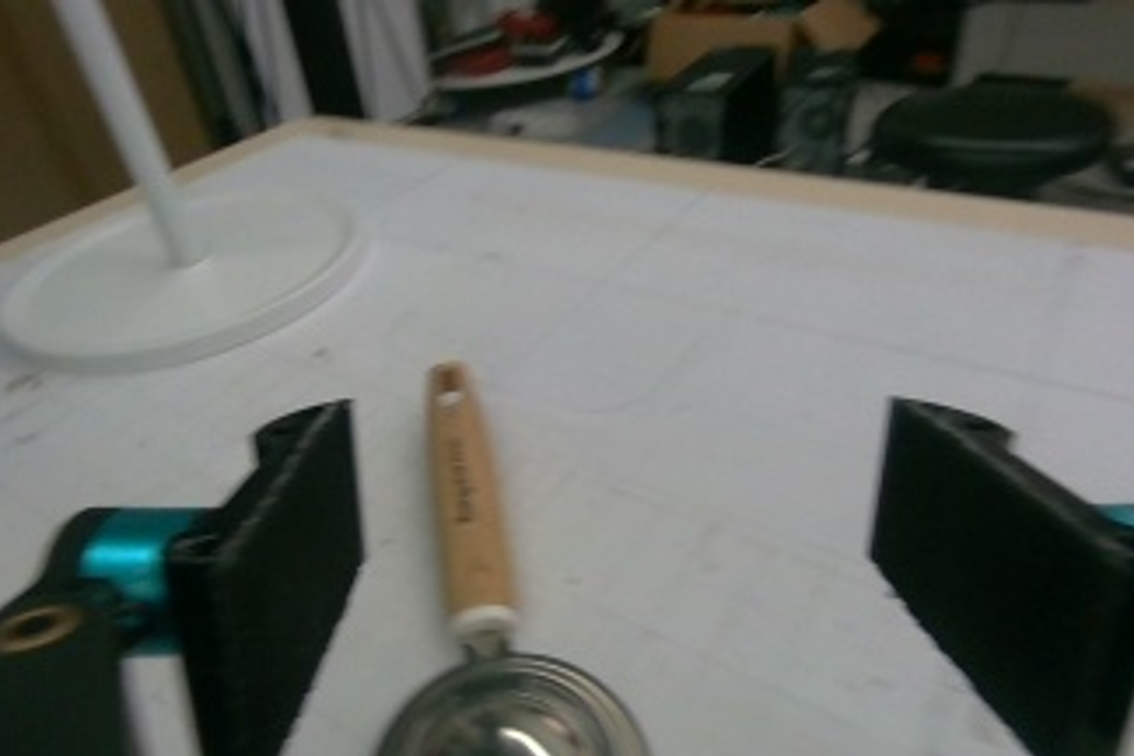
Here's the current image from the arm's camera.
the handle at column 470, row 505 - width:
0.8 inches
